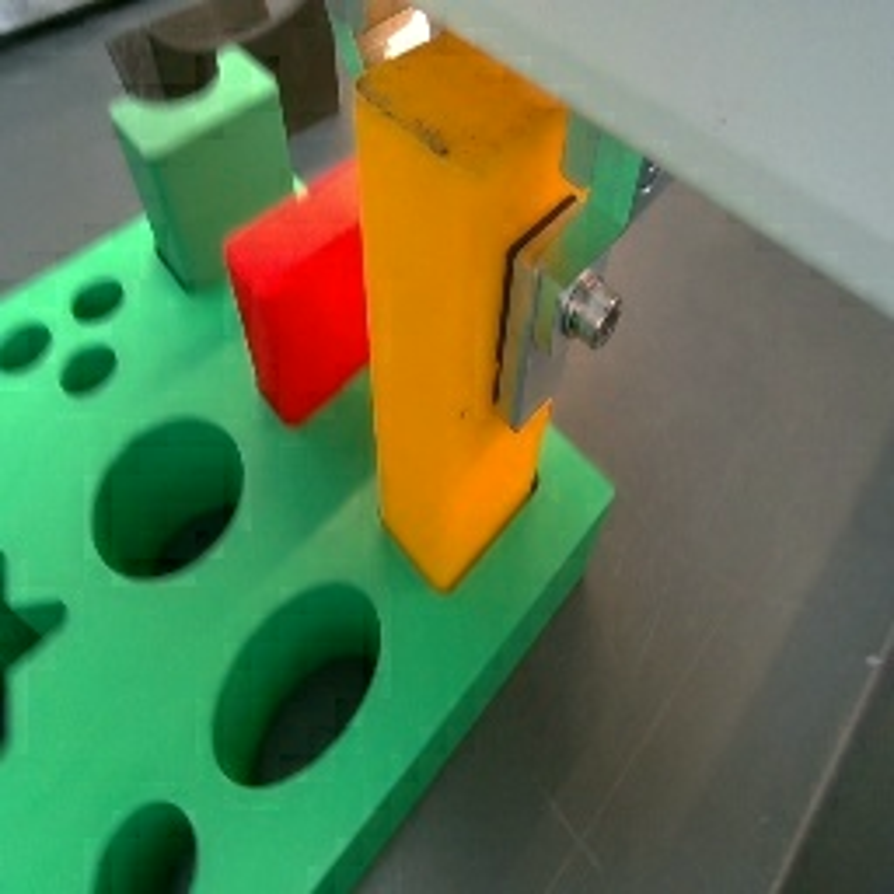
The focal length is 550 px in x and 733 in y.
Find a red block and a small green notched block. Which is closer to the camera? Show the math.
Red block: at (295, 270), depth ~ 17.2 cm
Small green notched block: at (204, 165), depth ~ 21.5 cm
Depths: 17.2 < 21.5
Closer to the camera: red block
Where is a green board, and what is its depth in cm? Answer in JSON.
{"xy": [137, 427], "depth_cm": 20.5}
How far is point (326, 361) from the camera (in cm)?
20.2
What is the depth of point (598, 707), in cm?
20.9
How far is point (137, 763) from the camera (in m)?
0.152
